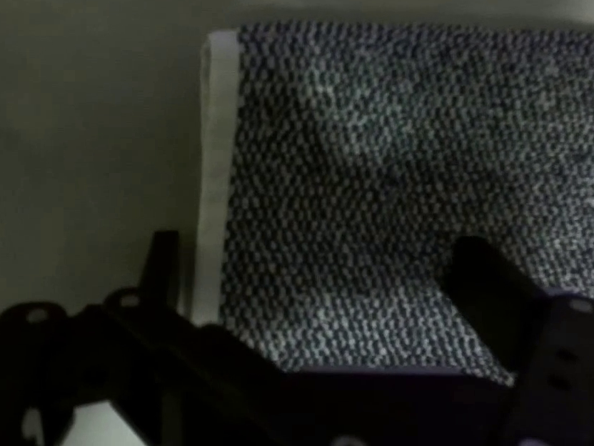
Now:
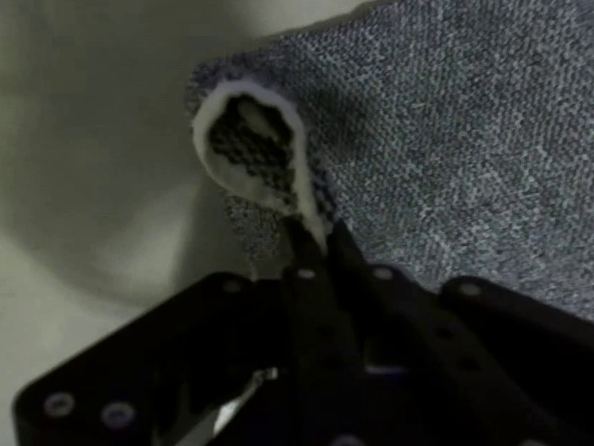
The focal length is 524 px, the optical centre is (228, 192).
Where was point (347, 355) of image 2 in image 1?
on the gripper
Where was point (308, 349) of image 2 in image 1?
on the gripper
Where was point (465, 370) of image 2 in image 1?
on the gripper
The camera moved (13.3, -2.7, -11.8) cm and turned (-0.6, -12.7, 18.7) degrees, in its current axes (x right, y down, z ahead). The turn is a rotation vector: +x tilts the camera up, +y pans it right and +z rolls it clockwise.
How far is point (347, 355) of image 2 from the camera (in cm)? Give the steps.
Match in image 1: it moves with the camera, so can't triangulate
Estimated depth: about 9.2 cm
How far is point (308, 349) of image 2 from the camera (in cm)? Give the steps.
Match in image 1: it moves with the camera, so can't triangulate
Estimated depth: about 9.3 cm
